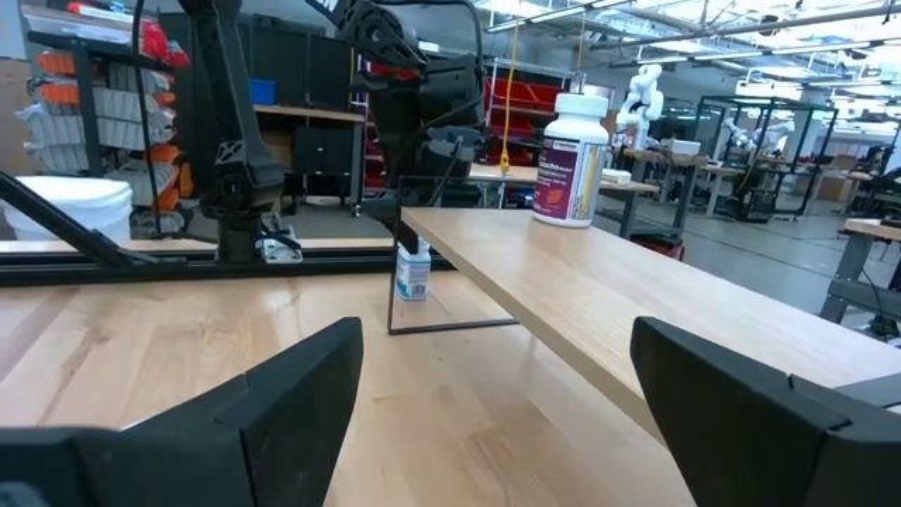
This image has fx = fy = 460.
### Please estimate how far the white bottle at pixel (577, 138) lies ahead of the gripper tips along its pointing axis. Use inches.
14.3 in in the pointing direction.

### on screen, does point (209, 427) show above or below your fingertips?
Point (209, 427) appears below the fingertips in the 2D image.

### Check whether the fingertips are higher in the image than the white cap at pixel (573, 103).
No.

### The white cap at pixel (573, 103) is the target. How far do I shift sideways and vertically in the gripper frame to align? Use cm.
It's 10.8 cm to the right and 3.8 cm up.

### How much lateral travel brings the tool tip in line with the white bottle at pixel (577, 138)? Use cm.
It's 11.3 cm to the right.

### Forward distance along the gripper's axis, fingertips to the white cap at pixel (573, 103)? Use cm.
37.6 cm forward.

